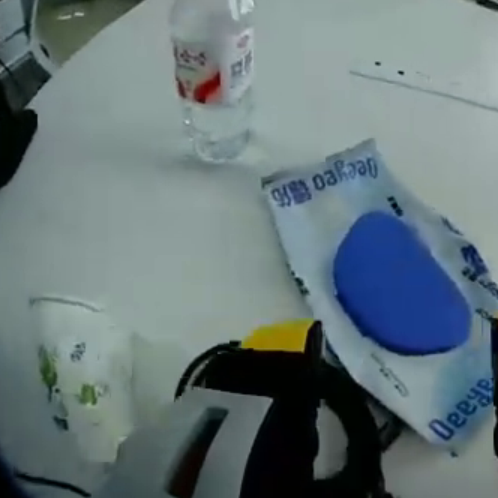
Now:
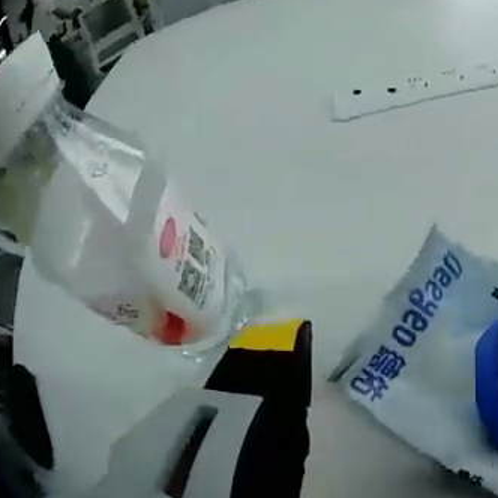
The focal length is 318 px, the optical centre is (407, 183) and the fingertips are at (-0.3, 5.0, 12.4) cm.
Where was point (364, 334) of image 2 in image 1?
[297, 167]
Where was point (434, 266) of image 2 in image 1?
[359, 158]
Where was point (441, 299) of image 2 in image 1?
[353, 179]
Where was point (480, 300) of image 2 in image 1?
[377, 196]
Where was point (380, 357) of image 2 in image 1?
[296, 185]
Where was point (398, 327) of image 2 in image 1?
[318, 175]
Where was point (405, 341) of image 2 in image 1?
[318, 185]
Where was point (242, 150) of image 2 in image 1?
[281, 60]
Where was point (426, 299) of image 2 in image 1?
[344, 170]
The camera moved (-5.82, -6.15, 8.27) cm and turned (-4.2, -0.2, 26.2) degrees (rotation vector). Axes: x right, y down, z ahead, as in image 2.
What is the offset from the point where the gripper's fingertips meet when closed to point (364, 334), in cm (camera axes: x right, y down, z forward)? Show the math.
In image 1: (297, 167)
Lens distortion: too large to triangulate
Depth ≈ 15.5 cm
Right of the camera ≈ -2.3 cm
Down from the camera ≈ 8.1 cm
Offset = (right, down, depth) - fingertips = (-2.3, 8.1, 15.5) - (-0.3, 5.0, 12.4) = (-2.0, 3.1, 3.1) cm
Between the fingers? no
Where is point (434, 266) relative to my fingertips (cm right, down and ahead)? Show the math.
In image 1: (359, 158)
Lens distortion: small
Corrected for the turn = (359, 158) rotated by (4.2, 0.2, -26.2) degrees = (348, 159)
Parallax in y = 159 - 266 = -107 px
Pixels from centre = 159 - 183 = -24 px
Depth = (focal length · move down - pixels from centre · move ahead) / parallax = (318 · (-6.15) - (-24) · 8.27) / (-107) = (-1955.7 - (-198.48)) / (-107) = -1757.22 / (-107) = 16.4 cm
Right of the camera = (x - centre x) · depth / focal length = (434 - 407) · 16.4 / 318 = 1.4 cm
Down from the camera = (y - centre y) · depth / focal length = (266 - 183) · 16.4 / 318 = 4.3 cm
Offset = (right, down, depth) - fingertips = (1.4, 4.3, 16.4) - (-0.3, 5.0, 12.4) = (1.7, -0.7, 4.0) cm
Between the fingers? no
